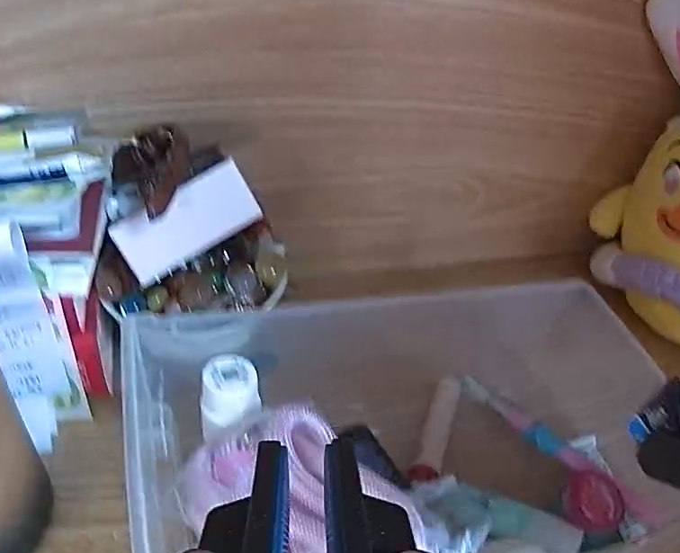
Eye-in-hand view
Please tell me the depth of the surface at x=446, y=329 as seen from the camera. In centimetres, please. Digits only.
29.1
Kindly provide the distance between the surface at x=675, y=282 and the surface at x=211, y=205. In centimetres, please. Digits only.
30.1
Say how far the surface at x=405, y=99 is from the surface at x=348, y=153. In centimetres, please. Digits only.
5.1
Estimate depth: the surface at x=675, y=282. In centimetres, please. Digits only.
32.9
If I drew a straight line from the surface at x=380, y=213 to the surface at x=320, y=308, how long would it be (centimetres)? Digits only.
15.0
